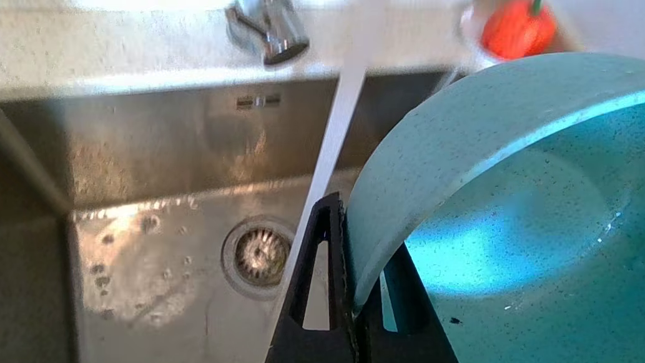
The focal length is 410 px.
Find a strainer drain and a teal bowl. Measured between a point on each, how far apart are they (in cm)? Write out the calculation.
Strainer drain: pixel (255, 250), depth ≈ 53.0 cm
Teal bowl: pixel (541, 277), depth ≈ 18.3 cm
Gap in the image plane ≈ 17.2 cm
Depth gap = 53.0 - 18.3 = 34.7 cm
Total distance = √(gap in the image plane² + depth gap²) = √(17.2² + 34.7²) = 38.7 cm
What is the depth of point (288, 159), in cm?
52.8
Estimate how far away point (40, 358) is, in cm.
36.0
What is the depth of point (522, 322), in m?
0.180
